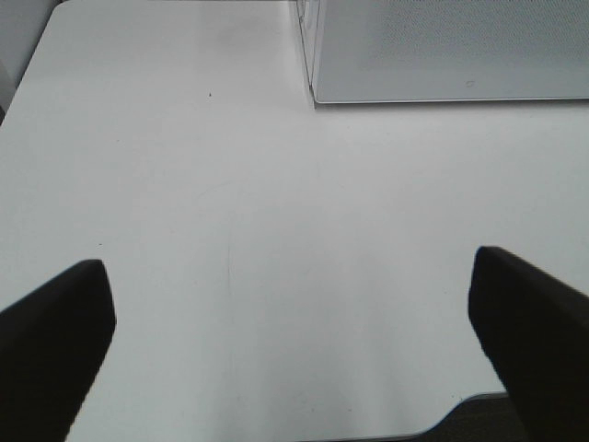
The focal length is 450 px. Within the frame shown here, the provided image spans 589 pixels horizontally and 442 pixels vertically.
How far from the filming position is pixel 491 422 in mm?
335

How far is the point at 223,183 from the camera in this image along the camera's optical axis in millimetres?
455

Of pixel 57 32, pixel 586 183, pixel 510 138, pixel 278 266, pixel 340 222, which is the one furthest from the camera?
pixel 57 32

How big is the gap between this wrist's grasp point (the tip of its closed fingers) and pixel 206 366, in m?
0.243

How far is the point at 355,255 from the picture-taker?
1.327 feet

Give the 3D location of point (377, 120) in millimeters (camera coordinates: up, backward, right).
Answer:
(93, -525, 98)

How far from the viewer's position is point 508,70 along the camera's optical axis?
0.503m

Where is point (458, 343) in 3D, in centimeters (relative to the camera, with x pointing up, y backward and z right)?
(-11.1, -35.6, 12.9)

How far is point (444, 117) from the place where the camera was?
53.0 centimetres

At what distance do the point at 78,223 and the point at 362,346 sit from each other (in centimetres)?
27.3

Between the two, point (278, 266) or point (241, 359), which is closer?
point (241, 359)

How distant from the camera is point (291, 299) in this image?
375mm

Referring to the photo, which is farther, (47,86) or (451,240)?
(47,86)

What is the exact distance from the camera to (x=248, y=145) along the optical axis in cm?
49.2

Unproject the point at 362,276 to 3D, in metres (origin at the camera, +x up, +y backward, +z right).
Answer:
(-0.065, -0.391, 0.060)

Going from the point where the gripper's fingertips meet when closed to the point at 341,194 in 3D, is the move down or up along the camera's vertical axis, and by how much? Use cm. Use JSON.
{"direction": "up", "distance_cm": 3.8}

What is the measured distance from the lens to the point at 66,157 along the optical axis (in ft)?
1.552

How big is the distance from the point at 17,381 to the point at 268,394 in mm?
269

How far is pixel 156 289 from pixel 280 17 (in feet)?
1.498

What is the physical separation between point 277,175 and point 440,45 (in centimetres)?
21.5

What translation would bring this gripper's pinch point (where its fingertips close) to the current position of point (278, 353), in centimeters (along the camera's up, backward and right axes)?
(-8.4, -22.5, -1.1)

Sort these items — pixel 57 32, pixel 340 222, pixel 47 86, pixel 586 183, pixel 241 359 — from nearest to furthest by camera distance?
pixel 241 359 < pixel 340 222 < pixel 586 183 < pixel 47 86 < pixel 57 32

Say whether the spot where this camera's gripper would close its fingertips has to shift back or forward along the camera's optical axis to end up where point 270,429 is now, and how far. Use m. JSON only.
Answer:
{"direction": "forward", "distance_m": 0.191}

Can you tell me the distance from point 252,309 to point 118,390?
0.363 ft

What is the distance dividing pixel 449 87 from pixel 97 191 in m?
0.392

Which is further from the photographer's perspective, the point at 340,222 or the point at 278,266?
the point at 340,222

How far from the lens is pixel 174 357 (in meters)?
0.340
